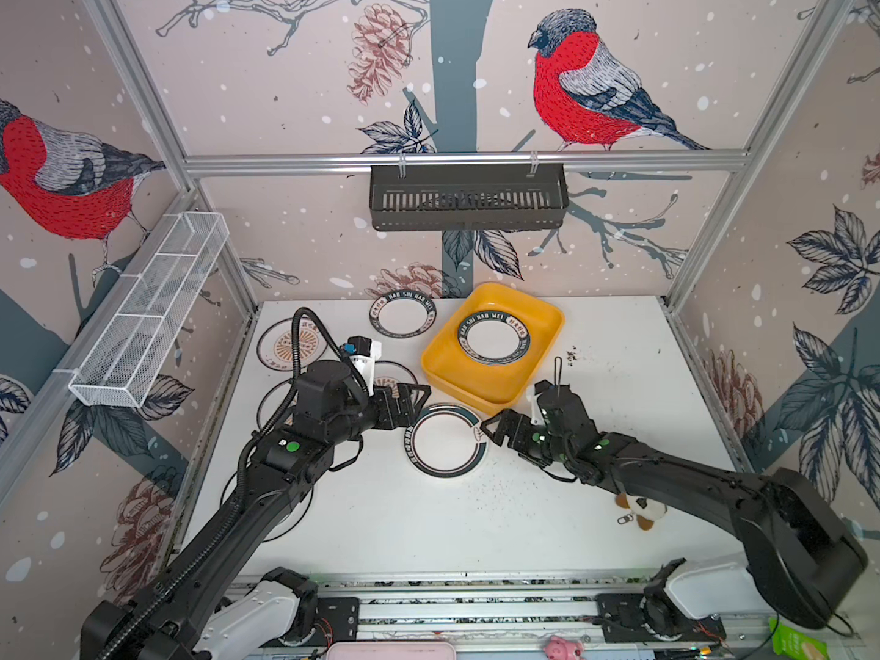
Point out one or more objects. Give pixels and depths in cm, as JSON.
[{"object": "white wire mesh shelf", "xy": [143, 309], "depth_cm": 78.3}, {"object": "black hanging wire basket", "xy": [532, 197], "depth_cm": 95.2}, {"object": "pink pig toy", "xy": [562, 654], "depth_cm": 68.8}]
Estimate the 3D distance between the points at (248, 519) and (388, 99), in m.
0.788
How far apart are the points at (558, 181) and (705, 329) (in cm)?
55.5
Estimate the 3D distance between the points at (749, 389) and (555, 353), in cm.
41.6
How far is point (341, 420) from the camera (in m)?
0.628
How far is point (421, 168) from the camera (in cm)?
92.2
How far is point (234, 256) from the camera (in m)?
1.137
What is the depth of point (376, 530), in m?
0.842
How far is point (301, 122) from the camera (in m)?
0.904
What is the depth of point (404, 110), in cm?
89.6
